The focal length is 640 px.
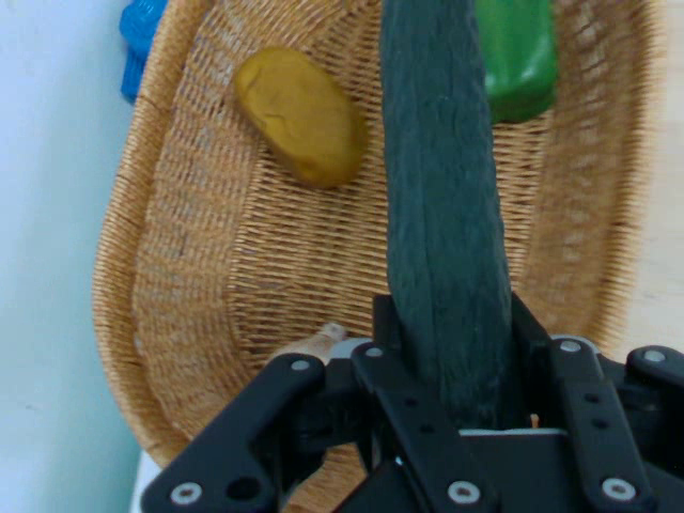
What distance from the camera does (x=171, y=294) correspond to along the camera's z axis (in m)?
0.38

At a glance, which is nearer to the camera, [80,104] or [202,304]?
[202,304]

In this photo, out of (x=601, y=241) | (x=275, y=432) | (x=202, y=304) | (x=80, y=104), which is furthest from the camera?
(x=80, y=104)

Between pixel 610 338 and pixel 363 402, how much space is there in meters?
0.17

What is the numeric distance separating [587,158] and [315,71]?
15.1 centimetres

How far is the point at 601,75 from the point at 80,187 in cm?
32.8

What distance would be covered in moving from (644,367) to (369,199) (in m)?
0.25

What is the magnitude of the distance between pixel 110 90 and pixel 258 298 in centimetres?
18.8

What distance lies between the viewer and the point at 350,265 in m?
0.38

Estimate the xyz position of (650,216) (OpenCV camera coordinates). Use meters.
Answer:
(0.162, -0.021, 0.345)

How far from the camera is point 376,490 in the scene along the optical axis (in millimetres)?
103

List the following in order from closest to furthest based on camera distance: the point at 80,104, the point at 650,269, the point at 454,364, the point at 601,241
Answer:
the point at 454,364, the point at 601,241, the point at 650,269, the point at 80,104

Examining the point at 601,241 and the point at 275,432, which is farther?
the point at 601,241

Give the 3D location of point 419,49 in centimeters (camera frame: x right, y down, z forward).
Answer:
(2.2, -5.8, 18.3)

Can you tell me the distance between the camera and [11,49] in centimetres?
45.0

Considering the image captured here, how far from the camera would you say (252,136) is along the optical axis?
40.4 cm

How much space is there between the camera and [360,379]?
0.453 feet

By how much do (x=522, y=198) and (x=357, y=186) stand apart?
9.6 centimetres

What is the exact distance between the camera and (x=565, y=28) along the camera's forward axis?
0.36 m

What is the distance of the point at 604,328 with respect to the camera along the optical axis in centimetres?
27.7

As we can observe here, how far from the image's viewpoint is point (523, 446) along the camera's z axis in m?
0.11

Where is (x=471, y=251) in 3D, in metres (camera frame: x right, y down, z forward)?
(0.033, -0.001, 0.165)

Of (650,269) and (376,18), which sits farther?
(376,18)
